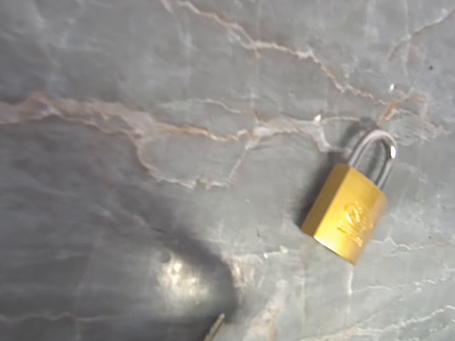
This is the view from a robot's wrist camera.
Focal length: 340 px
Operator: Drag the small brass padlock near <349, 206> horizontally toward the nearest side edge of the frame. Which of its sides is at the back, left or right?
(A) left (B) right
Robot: A
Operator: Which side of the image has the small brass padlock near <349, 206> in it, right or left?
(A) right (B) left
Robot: A
